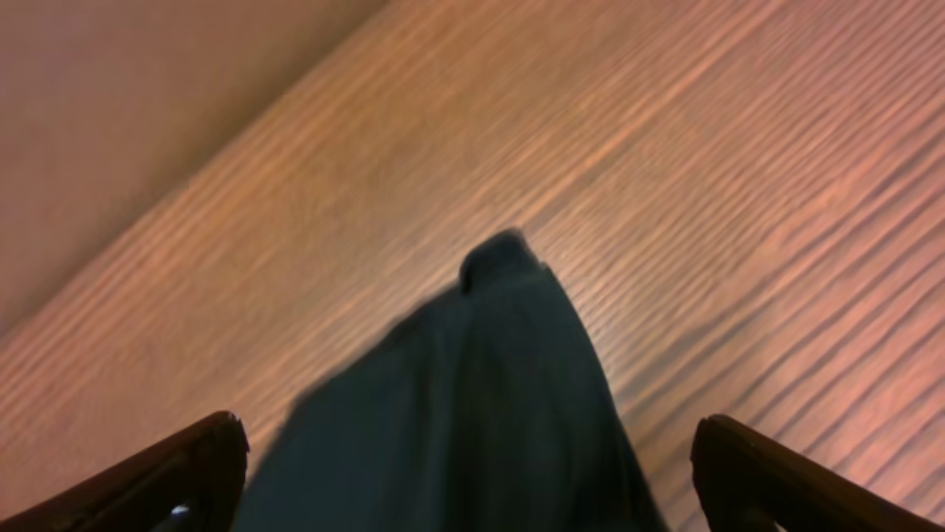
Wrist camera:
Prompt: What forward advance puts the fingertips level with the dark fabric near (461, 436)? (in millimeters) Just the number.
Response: 96

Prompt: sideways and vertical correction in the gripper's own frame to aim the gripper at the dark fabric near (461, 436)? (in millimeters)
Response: left: 4, then down: 92

